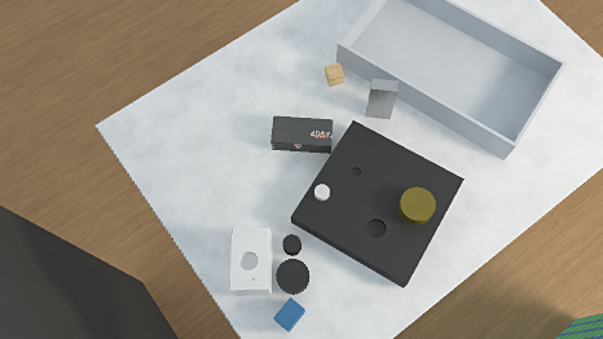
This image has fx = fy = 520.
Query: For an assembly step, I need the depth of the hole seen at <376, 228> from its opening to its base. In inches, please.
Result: 0.3 in
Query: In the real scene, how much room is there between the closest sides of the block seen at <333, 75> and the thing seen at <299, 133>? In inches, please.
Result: 3.1 in
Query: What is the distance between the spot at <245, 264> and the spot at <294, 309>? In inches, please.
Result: 3.9 in
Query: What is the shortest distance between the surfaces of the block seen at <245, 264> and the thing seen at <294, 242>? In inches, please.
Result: 0.7 in
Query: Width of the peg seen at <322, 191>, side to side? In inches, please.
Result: 0.9 in
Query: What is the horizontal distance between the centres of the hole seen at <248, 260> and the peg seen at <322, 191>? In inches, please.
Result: 6.1 in
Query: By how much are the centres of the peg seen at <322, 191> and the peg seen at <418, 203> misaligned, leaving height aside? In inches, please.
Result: 5.8 in
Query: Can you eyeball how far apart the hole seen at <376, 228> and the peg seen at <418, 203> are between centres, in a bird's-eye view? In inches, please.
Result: 2.8 in
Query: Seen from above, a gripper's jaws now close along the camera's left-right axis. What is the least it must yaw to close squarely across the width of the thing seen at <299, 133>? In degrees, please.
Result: 81°
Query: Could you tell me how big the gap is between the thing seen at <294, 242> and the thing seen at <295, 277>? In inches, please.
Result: 0.4 in
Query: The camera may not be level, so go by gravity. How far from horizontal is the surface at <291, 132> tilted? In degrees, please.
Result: 0°
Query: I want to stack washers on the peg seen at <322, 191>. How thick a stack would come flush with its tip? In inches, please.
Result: 0.4 in
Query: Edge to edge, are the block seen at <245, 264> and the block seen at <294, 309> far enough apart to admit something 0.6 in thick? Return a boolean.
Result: true
